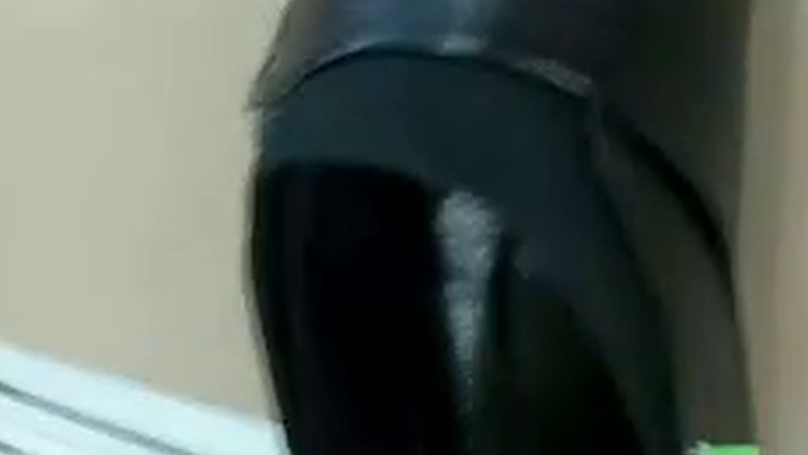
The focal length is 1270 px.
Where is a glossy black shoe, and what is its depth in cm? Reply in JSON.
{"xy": [498, 99], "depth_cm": 16.3}
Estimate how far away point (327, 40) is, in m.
0.176
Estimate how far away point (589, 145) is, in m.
0.162
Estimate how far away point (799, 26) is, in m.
0.231
